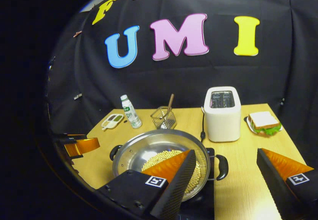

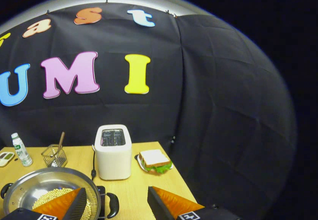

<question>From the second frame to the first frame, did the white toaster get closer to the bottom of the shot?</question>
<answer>No</answer>
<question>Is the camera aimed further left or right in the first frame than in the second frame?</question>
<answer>Left</answer>
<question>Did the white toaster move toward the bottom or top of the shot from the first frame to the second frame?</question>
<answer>Bottom</answer>
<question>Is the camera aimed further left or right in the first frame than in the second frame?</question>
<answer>Left</answer>
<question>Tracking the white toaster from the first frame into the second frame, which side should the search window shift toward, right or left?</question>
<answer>Left</answer>
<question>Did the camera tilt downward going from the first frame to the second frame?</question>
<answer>No</answer>
